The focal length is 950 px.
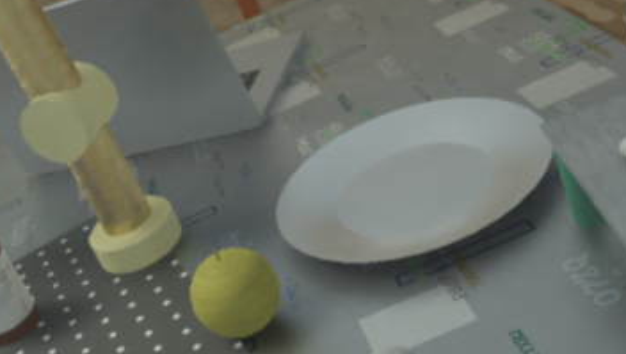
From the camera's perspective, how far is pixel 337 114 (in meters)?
1.035

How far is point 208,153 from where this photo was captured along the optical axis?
42.02 inches

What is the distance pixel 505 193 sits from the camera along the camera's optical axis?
2.564 feet

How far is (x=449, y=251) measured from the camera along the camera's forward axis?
76.4 centimetres

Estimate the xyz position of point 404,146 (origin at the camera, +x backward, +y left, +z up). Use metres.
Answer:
(-0.916, -0.086, 0.029)

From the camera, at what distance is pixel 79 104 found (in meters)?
0.823

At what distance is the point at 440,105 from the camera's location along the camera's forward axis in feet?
3.051

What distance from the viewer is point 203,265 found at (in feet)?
2.440

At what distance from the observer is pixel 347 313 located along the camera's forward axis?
74.1 cm

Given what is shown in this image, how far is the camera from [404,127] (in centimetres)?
93.1
